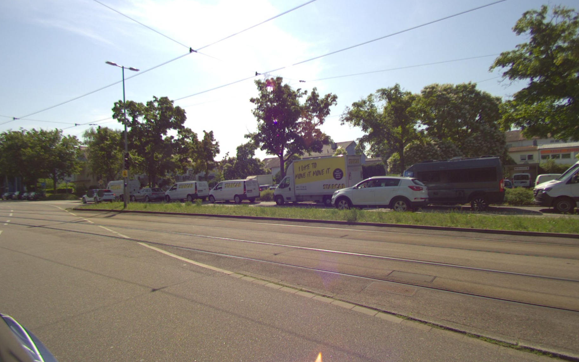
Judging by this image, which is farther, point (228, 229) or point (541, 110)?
point (541, 110)

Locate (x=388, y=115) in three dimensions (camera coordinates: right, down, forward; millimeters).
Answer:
(5838, -3757, 18962)

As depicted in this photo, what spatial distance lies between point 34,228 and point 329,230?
40.5ft

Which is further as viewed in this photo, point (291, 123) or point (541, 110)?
point (291, 123)

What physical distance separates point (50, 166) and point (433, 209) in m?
61.5

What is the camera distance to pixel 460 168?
629 inches

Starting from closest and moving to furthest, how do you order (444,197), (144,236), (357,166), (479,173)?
(144,236), (444,197), (479,173), (357,166)

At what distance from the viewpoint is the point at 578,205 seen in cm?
1364

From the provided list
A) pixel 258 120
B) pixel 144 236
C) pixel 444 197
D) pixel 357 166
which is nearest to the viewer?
pixel 144 236

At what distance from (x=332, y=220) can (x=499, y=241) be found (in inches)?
203

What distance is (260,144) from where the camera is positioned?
2630 centimetres

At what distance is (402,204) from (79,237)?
39.2ft

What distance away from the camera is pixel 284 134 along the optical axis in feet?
83.2

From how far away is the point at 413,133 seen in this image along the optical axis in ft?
68.8

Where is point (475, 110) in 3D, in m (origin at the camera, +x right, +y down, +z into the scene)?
(21.76, -8.02, 37.67)

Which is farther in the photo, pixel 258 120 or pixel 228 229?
pixel 258 120

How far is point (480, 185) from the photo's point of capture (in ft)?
51.0

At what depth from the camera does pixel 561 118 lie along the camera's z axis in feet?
58.0

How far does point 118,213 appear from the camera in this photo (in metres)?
19.6

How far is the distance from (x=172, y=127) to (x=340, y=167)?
946 inches

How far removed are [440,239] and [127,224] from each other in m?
12.2

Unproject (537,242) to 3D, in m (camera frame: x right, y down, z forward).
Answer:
(5.61, 1.34, 7.30)

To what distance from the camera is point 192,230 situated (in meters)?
10.9
